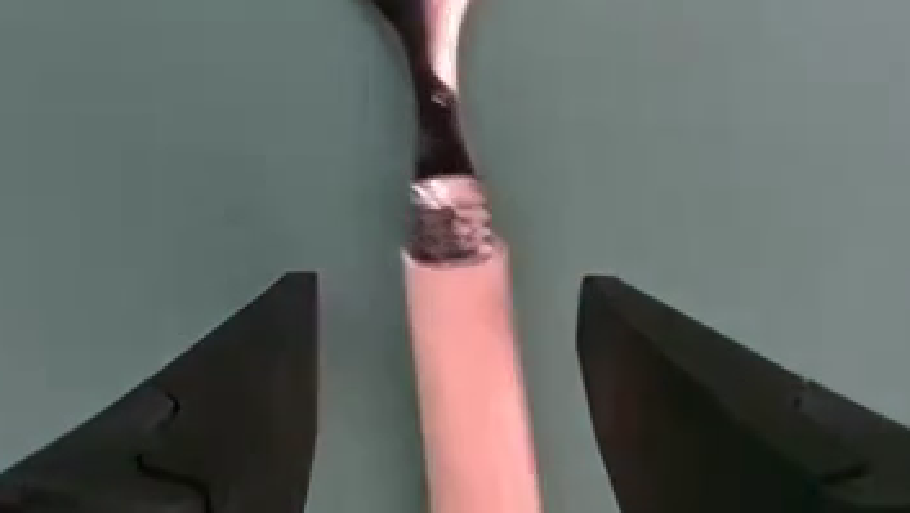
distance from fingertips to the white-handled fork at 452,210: 1.3 cm
